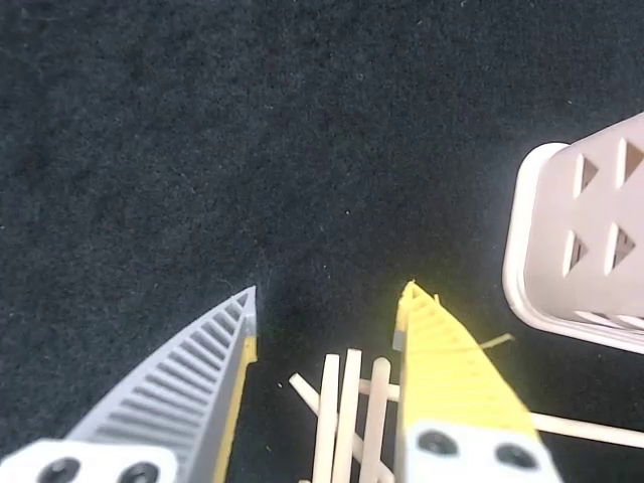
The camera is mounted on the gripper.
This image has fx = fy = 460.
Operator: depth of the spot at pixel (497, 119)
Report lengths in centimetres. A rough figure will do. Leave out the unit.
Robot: 18
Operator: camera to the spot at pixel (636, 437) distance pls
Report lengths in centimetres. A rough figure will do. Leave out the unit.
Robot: 17
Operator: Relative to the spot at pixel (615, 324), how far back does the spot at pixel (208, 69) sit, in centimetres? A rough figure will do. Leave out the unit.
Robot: 3
